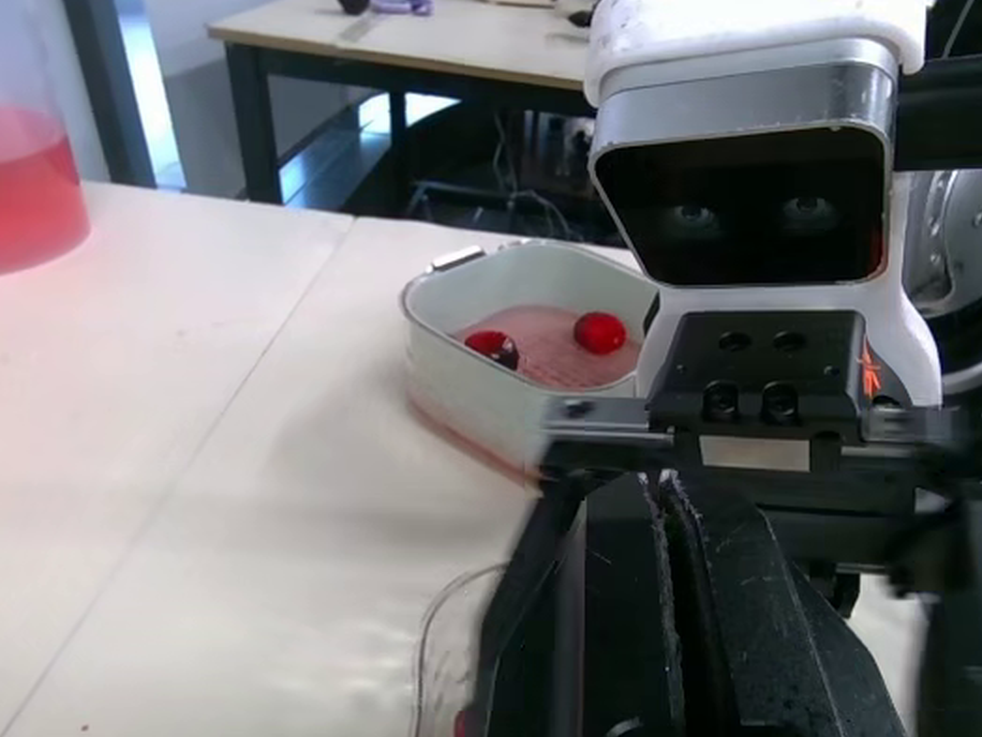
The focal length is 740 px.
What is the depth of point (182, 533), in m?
0.354
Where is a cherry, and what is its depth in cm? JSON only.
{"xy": [598, 332], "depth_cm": 47.7}
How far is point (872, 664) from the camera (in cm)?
6.6
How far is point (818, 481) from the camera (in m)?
0.124
